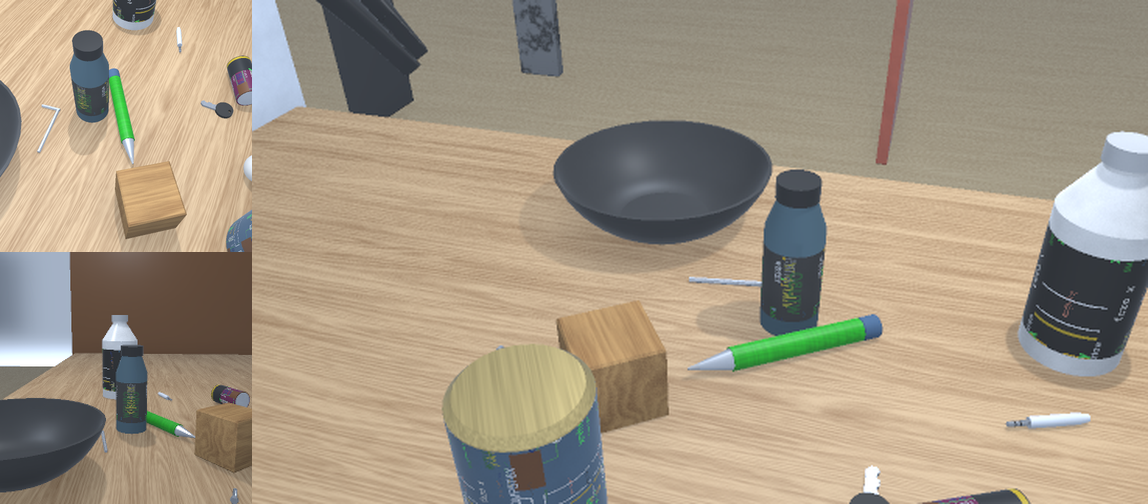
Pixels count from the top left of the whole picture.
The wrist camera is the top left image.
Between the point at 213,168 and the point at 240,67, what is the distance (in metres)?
0.15

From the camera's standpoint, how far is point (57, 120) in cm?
38.1

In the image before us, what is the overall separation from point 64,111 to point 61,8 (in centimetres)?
20.7

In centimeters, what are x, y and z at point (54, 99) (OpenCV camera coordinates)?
(-9.5, -3.5, 39.8)

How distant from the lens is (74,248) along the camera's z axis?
0.988 ft

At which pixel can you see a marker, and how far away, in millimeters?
(121,112), 372 millimeters

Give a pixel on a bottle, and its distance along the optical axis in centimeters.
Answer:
(90, 76), 31.0 centimeters

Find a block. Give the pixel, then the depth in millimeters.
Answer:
(148,199), 276 millimeters

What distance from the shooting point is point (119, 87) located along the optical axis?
0.39m

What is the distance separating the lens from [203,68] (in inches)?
17.38

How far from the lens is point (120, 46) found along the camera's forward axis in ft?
1.50

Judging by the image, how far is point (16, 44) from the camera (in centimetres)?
44.7

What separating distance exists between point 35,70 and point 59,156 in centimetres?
14.1

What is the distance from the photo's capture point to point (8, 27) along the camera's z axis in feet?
1.53

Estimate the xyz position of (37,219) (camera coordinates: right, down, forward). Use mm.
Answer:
(-93, 98, 314)

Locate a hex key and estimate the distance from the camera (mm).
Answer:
[50, 126], 371 mm

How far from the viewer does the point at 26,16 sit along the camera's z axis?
481mm
